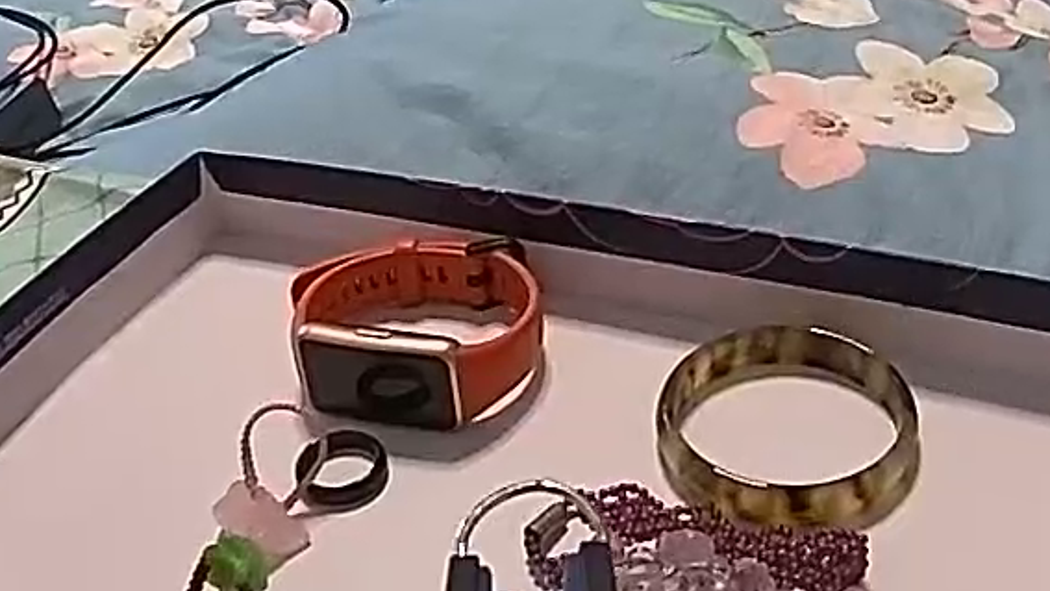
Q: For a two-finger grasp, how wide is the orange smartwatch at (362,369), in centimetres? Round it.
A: Approx. 6 cm
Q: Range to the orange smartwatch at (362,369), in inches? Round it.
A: Approx. 11 in
